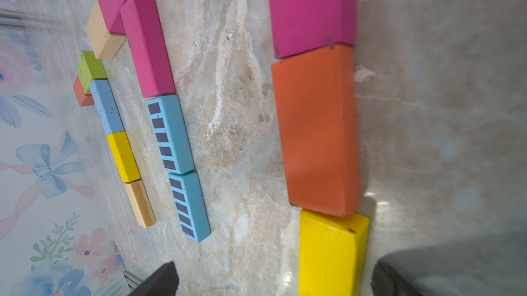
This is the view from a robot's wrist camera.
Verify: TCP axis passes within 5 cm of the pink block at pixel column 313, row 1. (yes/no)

no

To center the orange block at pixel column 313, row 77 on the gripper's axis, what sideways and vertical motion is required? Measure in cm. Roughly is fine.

1 cm right, 8 cm up

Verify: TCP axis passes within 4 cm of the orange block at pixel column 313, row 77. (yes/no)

no

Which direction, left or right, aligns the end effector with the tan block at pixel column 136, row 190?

left

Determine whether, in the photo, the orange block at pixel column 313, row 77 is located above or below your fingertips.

above

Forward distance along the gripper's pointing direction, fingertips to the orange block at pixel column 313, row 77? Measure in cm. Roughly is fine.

about 2 cm

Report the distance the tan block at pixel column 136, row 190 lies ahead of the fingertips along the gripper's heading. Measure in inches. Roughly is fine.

about 6 in

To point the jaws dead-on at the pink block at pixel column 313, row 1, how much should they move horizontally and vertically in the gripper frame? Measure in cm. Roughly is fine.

1 cm right, 10 cm up

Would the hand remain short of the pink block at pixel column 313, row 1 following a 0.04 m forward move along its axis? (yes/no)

no

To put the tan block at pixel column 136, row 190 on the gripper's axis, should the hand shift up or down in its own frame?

down

